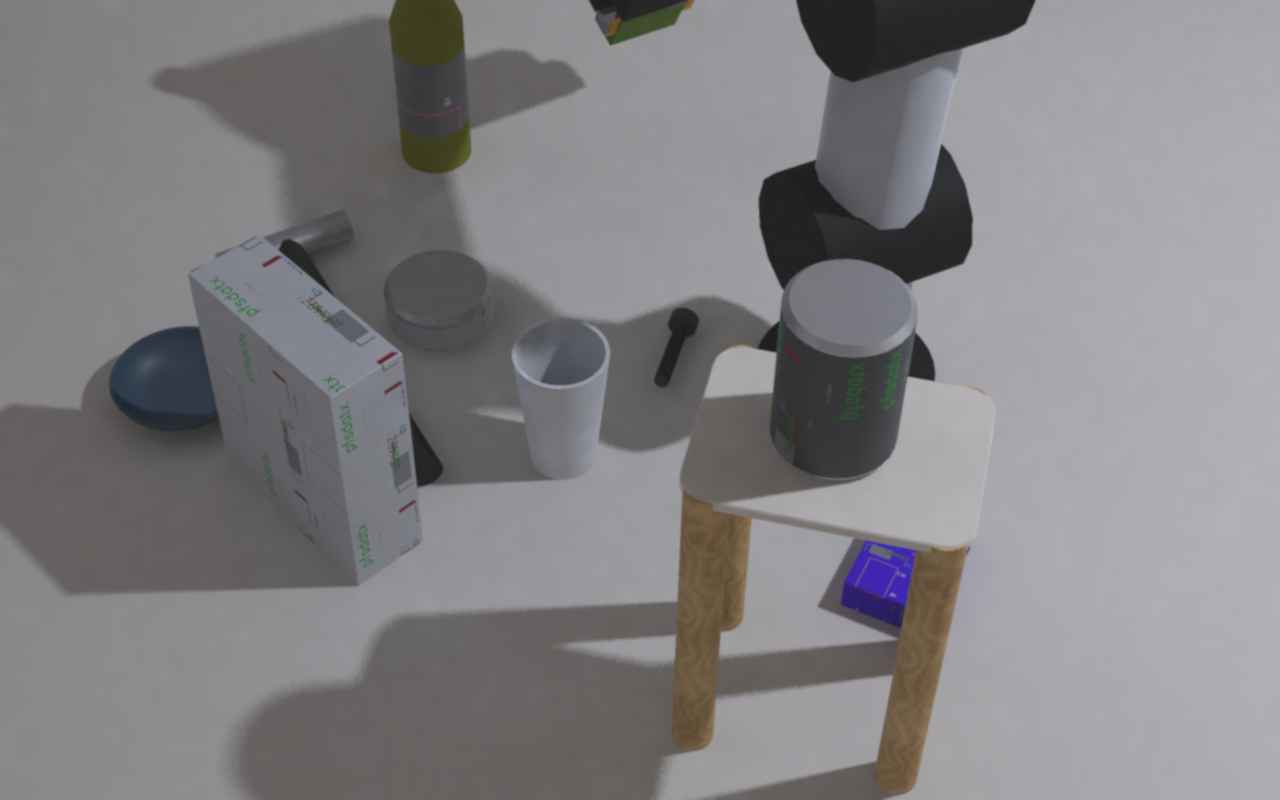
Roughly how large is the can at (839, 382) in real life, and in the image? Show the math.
Real size: about 12.6 cm
Endpoints: (828, 478), (855, 260)
Apparent size = sqrt((855 - 828)^2 + (478 - 260)^2) = 220 px
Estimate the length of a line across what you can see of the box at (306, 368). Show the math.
Real size: about 23.6 cm
Endpoints: (281, 253), (352, 579)
Apparent size = sqrt((352 - 281)^2 + (579 - 253)^2) = 334 px
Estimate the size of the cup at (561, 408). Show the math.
Real size: about 12.2 cm
Endpoints: (561, 318), (561, 479)
Apparent size = 479 - 318 = 161 px
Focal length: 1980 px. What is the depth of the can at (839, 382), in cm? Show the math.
Depth = focal length * real size / apparent size = 1980 * 12.6 / 220 = 113.4 cm
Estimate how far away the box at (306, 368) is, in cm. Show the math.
Depth = focal length * real size / apparent size = 1980 * 23.6 / 334 = 139.9 cm
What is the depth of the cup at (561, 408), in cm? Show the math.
Depth = focal length * real size / apparent size = 1980 * 12.2 / 161 = 150.0 cm
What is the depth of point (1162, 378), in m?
1.538
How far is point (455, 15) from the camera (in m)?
1.594
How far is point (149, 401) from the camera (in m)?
1.503
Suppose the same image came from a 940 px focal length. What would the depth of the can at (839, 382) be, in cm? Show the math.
Depth = focal length * real size / apparent size = 940 * 12.6 / 220 = 53.8 cm
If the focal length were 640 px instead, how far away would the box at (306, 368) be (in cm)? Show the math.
Depth = focal length * real size / apparent size = 640 * 23.6 / 334 = 45.2 cm
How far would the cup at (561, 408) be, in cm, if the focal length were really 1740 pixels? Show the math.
Depth = focal length * real size / apparent size = 1740 * 12.2 / 161 = 131.9 cm
